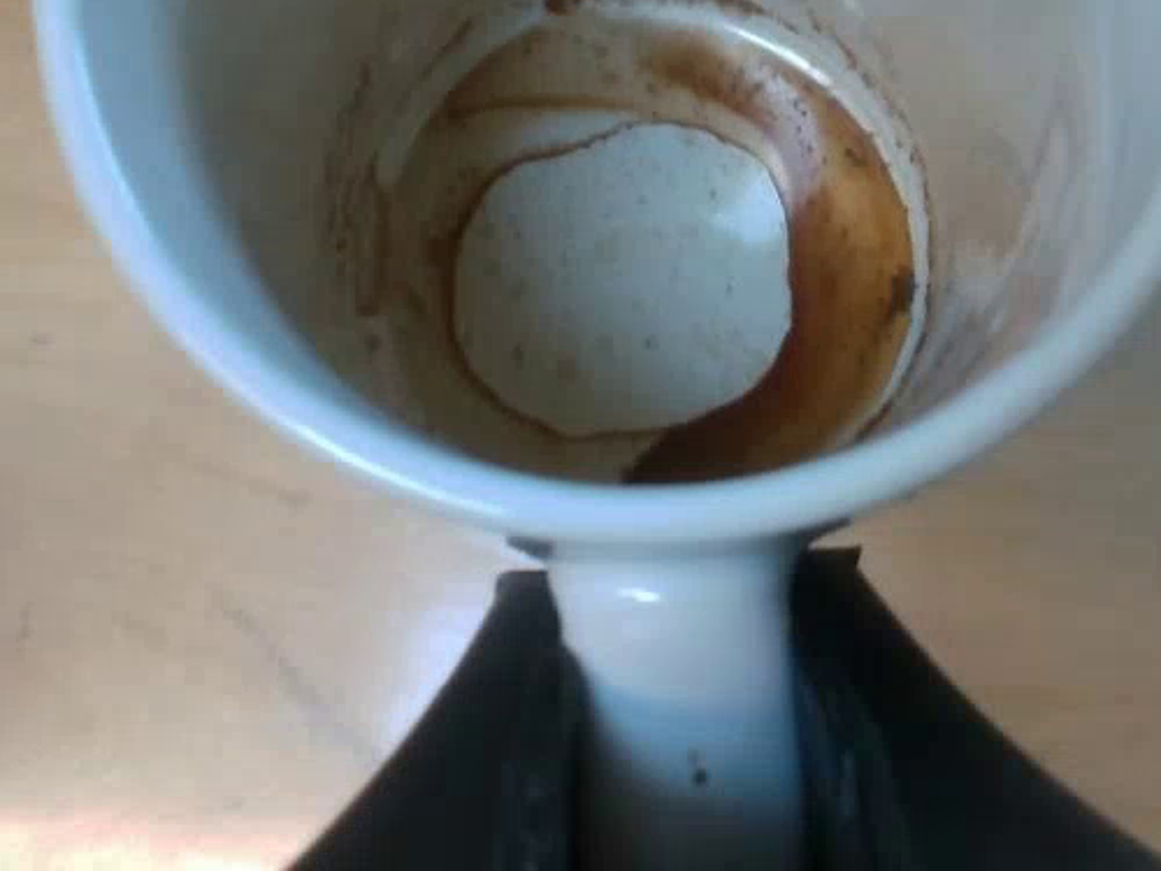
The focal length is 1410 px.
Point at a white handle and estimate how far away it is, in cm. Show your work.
Position in the image: (690, 767)
Endpoints: (593, 709), (793, 705)
Span in pixels = sqrt((793 - 593)^2 + (709 - 705)^2) = 200 px
Physical span ≈ 1.4 cm
Distance from the camera = focal length * physical span / span in pixels = 1410 * 1.4 / 200 = 9.9 cm
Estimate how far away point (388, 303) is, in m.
0.15
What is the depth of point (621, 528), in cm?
8.6
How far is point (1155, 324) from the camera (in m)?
0.34
